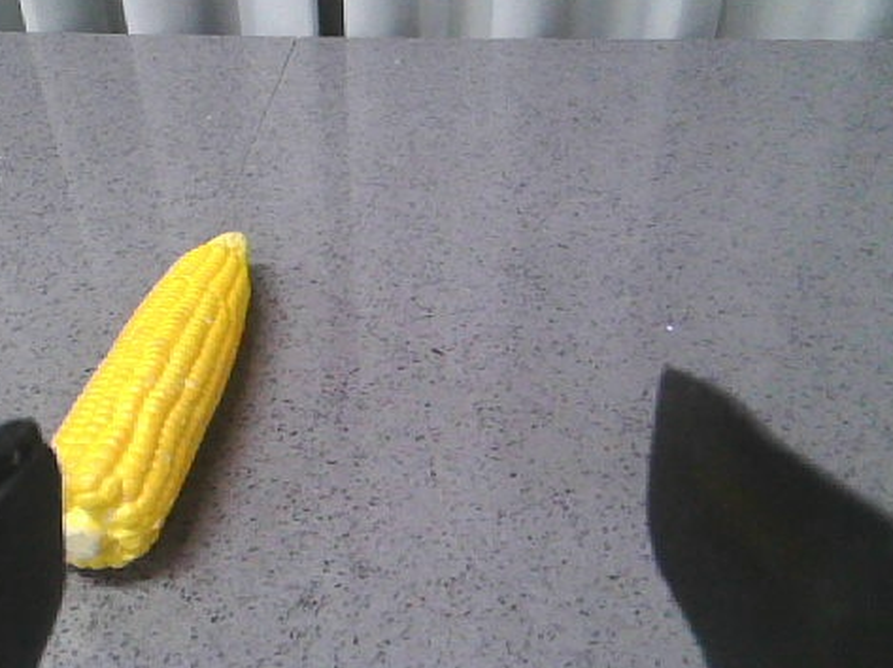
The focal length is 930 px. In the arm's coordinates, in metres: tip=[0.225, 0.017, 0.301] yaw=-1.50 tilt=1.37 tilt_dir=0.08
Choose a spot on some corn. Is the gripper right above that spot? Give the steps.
Corn: pixel (163, 389)
Spot straight below the gripper: below the picture
Offset right in the picture: about -0.079 m
Offset up in the picture: about 0.171 m
Picture right, in the arm's axes = (cos(yaw), sin(yaw)) = (cos(-1.50), sin(-1.50)) = (0.071, -0.997)
Picture up, in the arm's axes = (-sin(yaw), cos(yaw)) = (0.997, 0.071)
Move = offset right * picture right + offset up * picture up = -0.079 * (0.071, -0.997) + 0.171 * (0.997, 0.071) = (0.165, 0.091) m
New position = tip + move = (0.225, 0.017) + (0.165, 0.091) = (0.390, 0.108) m
Distance to move = sqrt(0.165^2 + 0.091^2) = 0.188 m
Lined up (within 0.02 m)? 0.188 >= 0.02, so no
